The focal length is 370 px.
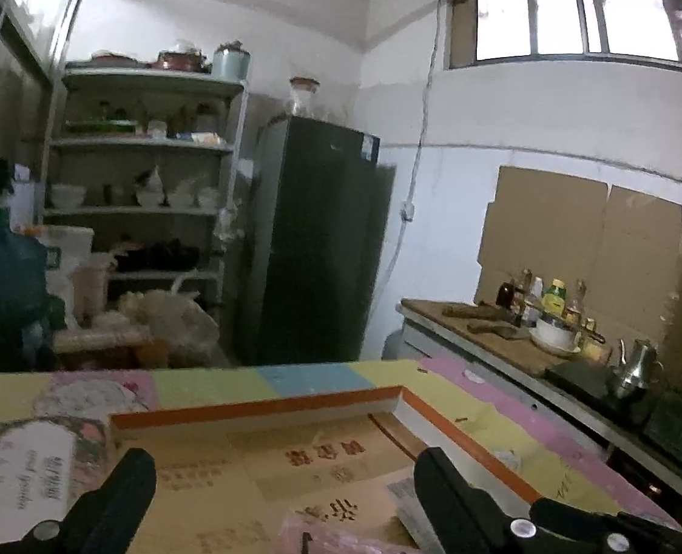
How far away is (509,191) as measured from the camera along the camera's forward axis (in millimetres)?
1516

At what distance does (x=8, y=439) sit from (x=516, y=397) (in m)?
1.025

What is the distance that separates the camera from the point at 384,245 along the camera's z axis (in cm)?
225.1

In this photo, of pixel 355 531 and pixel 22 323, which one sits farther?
pixel 22 323

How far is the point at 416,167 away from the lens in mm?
2041

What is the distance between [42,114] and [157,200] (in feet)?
2.995

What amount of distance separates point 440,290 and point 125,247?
160.8 centimetres

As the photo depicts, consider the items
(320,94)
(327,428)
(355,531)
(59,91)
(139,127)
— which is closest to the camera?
(355,531)

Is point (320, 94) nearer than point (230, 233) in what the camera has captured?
No

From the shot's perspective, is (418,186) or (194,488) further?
(418,186)

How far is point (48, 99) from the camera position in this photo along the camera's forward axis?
1419 millimetres

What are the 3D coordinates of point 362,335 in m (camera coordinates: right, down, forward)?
(0.138, 0.370, 2.344)

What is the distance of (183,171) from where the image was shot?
1.911m

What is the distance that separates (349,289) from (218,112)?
1.317 m

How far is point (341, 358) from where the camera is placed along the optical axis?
7.493 ft

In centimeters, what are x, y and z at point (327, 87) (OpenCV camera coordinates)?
(-5.0, -134.3, 238.3)

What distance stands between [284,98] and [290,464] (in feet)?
7.900

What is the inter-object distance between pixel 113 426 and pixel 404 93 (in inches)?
92.28

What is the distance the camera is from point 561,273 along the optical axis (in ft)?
4.254

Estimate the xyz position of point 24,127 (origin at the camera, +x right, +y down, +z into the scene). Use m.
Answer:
(-1.488, -0.860, 1.245)

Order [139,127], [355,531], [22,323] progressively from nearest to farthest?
[355,531]
[22,323]
[139,127]

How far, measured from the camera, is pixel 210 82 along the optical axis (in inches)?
66.45

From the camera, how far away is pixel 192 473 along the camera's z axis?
230 millimetres
